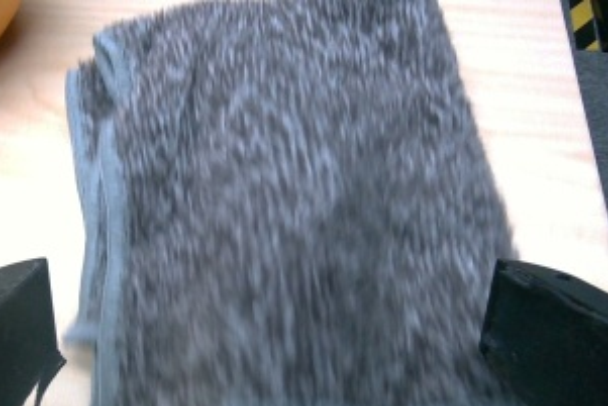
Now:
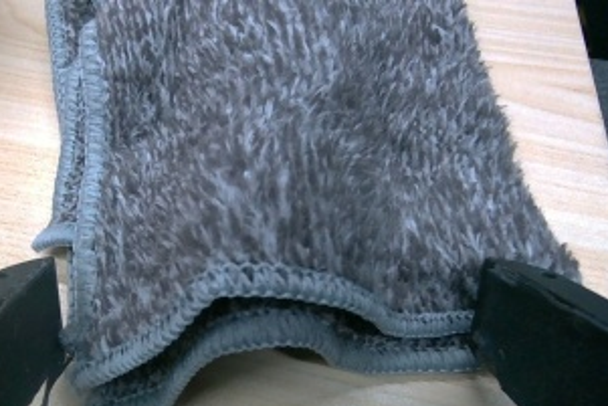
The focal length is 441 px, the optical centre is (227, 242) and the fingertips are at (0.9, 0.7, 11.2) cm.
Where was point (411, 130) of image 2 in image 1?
[412, 217]
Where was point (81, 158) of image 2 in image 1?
[104, 255]
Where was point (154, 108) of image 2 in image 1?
[169, 202]
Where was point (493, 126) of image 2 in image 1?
[490, 212]
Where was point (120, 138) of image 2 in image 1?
[138, 231]
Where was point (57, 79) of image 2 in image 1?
[79, 170]
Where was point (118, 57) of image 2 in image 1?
[134, 160]
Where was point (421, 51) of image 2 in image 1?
[420, 133]
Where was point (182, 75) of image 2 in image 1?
[195, 176]
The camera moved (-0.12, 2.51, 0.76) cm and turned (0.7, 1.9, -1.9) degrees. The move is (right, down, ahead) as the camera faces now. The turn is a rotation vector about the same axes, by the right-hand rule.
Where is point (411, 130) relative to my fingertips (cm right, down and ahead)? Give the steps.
Same point in image 1: (412, 217)
Lens distortion: small
Corrected for the turn = (412, 217) rotated by (-0.7, -1.9, 1.9) degrees = (396, 229)
Parallax in y = 229 − 130 = 99 px
Pixels from centre = 229 − 242 = -13 px
Depth = (focal length × move down − pixels from centre × move ahead) / parallax = (441 × 2.51 − (-13) × 0.76) / 99 = (1106.91 − (-9.88)) / 99 = 1116.79 / 99 = 11.3 cm
Right of the camera = (x − centre x) × depth / focal length = (411 − 227) × 11.3 / 441 = 4.7 cm
Down from the camera = (y − centre y) × depth / focal length = (130 − 242) × 11.3 / 441 = -2.9 cm
Offset = (right, down, depth) − fingertips = (4.7, -2.9, 11.3) − (0.9, 0.7, 11.2) = (3.8, -3.6, 0.1) cm
Between the fingers? no
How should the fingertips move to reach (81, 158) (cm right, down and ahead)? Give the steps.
Same point in image 1: (104, 255)
Lens distortion: small
Corrected for the turn = (104, 255) rotated by (-0.7, -1.9, 1.9) degrees = (88, 256)
Parallax in y = 256 − 158 = 98 px
Pixels from centre = 256 − 242 = 14 px
Depth = (focal length × move down − pixels from centre × move ahead) / parallax = (441 × 2.51 − 14 × 0.76) / 98 = (1106.91 − 10.64) / 98 = 1096.27 / 98 = 11.2 cm
Right of the camera = (x − centre x) × depth / focal length = (81 − 227) × 11.2 / 441 = -3.7 cm
Down from the camera = (y − centre y) × depth / focal length = (158 − 242) × 11.2 / 441 = -2.1 cm
Offset = (right, down, depth) − fingertips = (-3.7, -2.1, 11.2) − (0.9, 0.7, 11.2) = (-4.6, -2.8, 0.0) cm
Between the fingers? no
